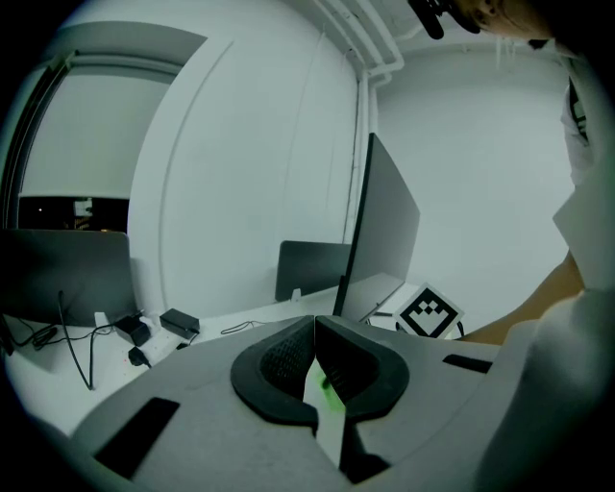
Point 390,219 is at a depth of 0.288 m.
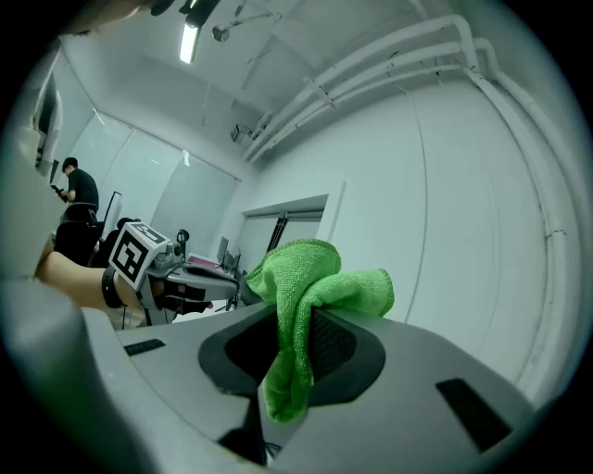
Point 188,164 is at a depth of 2.020 m.
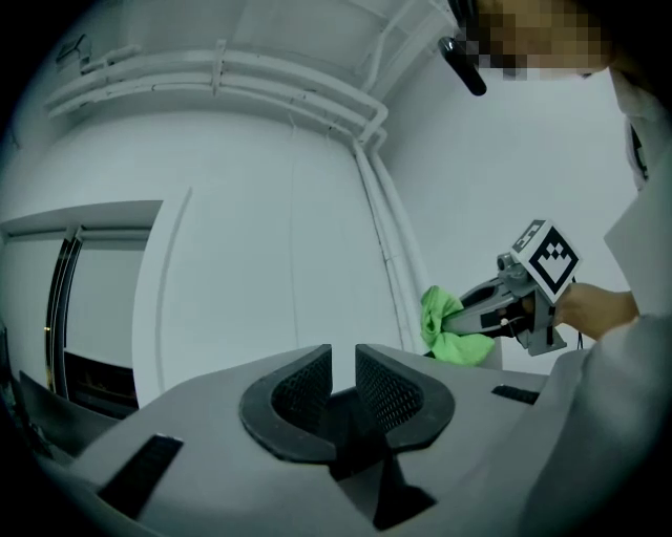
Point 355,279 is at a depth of 0.741 m.
